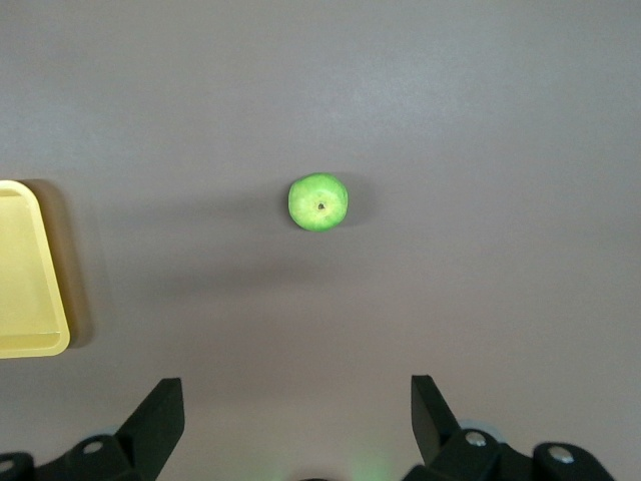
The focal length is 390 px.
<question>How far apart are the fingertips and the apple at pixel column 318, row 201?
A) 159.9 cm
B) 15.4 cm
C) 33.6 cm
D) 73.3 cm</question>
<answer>C) 33.6 cm</answer>
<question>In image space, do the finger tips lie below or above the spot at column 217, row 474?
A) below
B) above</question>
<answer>B) above</answer>
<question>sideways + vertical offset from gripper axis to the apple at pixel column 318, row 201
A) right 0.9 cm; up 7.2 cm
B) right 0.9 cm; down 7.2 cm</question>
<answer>A) right 0.9 cm; up 7.2 cm</answer>
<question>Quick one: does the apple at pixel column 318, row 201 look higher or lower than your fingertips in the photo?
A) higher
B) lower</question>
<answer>A) higher</answer>
